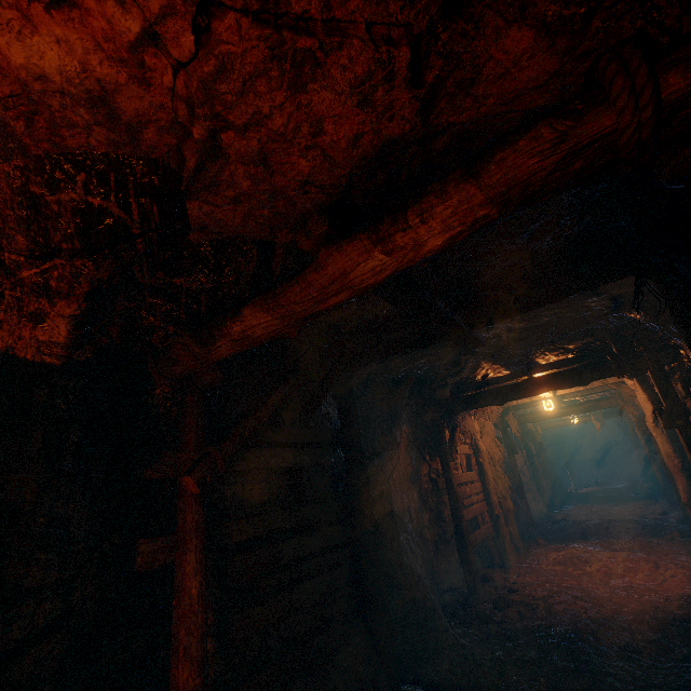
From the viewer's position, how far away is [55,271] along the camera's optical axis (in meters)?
2.36

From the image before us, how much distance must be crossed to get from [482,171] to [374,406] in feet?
18.8

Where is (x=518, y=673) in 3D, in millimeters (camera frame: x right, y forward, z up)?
(2218, 4422, -4194)

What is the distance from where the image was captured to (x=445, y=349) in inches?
243

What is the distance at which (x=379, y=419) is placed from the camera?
691 centimetres

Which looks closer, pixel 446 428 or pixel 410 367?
pixel 410 367

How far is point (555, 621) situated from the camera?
5.61 meters

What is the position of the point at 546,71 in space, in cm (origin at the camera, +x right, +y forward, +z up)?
(93, 160, 127)

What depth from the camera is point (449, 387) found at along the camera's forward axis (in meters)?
8.27

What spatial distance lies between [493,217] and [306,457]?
12.6 feet

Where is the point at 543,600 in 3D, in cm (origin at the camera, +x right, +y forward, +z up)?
(359, 625, -462)

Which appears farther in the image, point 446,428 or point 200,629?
point 446,428

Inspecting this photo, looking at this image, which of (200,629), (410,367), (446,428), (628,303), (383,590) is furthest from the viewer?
(446,428)

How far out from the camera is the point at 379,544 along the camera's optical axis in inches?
222

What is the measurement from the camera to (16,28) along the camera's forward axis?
1.50 m

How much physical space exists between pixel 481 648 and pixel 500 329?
189 inches

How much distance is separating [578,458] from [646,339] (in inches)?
1074

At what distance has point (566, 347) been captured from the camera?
6867mm

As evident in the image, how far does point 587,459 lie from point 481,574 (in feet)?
83.4

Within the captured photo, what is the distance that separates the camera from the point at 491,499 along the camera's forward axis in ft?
30.8

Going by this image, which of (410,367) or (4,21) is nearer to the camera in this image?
(4,21)

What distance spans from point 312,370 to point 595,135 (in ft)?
13.4

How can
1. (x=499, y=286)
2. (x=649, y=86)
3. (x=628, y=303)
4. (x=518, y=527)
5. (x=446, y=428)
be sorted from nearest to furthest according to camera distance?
(x=649, y=86) < (x=499, y=286) < (x=628, y=303) < (x=446, y=428) < (x=518, y=527)
